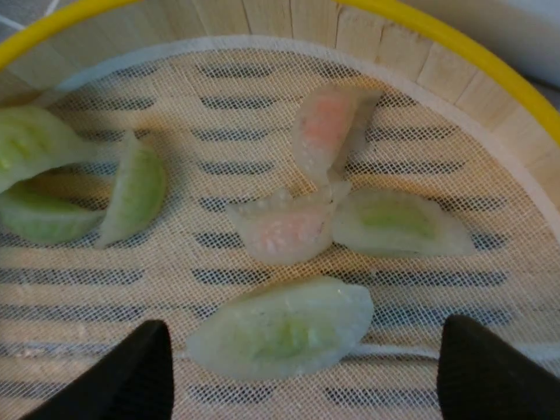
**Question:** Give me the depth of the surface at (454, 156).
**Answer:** about 20 cm

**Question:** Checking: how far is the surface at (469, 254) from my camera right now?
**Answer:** about 19 cm

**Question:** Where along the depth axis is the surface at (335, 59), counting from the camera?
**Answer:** about 20 cm

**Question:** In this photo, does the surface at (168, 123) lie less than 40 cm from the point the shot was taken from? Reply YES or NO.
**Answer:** YES

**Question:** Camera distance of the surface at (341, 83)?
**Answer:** about 20 cm

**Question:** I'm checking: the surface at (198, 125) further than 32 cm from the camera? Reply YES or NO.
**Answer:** NO

